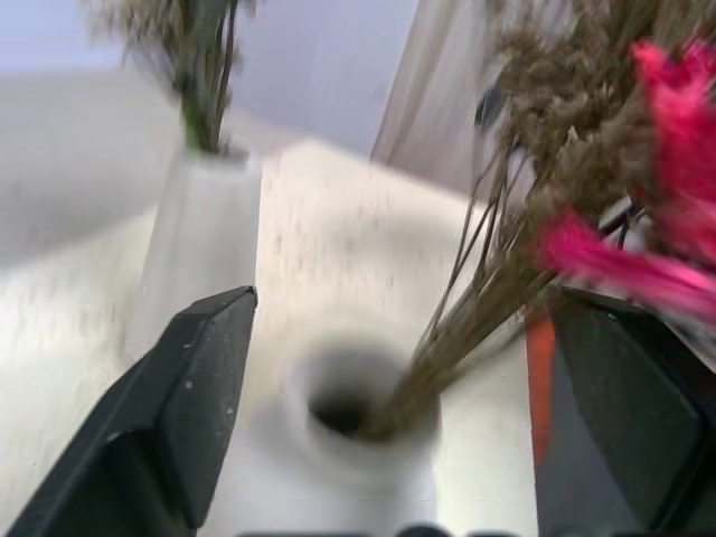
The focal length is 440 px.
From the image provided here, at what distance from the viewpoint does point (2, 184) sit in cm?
40.2

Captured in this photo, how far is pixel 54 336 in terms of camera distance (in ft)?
0.907

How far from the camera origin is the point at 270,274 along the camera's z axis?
40.1 cm

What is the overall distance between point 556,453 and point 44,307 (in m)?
0.324

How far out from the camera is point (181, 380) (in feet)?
0.212

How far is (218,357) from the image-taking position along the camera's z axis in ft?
0.262

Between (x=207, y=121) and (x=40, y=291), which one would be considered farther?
(x=40, y=291)

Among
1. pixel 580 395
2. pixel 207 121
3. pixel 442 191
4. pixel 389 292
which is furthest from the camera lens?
pixel 442 191

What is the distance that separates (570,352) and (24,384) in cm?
28.1

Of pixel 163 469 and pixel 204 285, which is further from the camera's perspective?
pixel 204 285

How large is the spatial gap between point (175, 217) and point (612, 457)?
0.205m

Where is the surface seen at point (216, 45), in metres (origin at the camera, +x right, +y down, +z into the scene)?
(-0.059, -0.094, 0.181)

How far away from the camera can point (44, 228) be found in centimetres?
36.4

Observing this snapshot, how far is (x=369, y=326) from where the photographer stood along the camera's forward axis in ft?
1.247

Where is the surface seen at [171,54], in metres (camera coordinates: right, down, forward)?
(-0.076, -0.089, 0.179)

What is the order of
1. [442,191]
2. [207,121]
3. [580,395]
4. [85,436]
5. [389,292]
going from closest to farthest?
1. [85,436]
2. [580,395]
3. [207,121]
4. [389,292]
5. [442,191]

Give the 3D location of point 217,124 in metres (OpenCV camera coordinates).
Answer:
(-0.069, -0.072, 0.215)

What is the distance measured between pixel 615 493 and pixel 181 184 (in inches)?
8.10

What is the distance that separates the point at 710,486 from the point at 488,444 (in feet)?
0.862

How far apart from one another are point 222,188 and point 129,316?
15.2 cm

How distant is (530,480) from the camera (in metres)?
0.286

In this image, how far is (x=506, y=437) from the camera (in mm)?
312

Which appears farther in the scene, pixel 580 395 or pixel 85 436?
pixel 580 395
